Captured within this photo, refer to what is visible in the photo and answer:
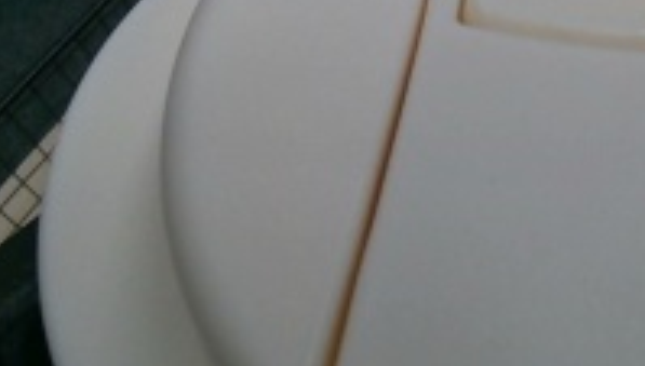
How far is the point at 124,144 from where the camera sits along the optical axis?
78mm

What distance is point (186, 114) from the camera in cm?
6.6

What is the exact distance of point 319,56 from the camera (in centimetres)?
6.7

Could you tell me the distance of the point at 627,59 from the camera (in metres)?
0.06

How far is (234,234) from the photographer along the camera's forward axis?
59mm

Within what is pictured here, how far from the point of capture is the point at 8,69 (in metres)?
1.50

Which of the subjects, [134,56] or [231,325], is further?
[134,56]

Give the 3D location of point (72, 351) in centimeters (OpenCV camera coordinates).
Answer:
(-2.2, 1.5, 6.8)

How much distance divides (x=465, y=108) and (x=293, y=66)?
1.7cm

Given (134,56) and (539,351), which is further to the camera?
(134,56)

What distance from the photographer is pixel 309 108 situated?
64 mm

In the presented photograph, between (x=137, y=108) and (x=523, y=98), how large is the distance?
4.3 cm

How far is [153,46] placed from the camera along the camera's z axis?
0.279 feet

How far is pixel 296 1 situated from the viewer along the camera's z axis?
0.234ft

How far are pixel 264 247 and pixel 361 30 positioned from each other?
0.02 m

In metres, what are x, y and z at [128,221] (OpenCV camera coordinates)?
(-0.019, 0.004, 0.073)

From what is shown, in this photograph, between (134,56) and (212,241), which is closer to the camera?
(212,241)

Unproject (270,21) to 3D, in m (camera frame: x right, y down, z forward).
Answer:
(-0.005, -0.016, 0.070)
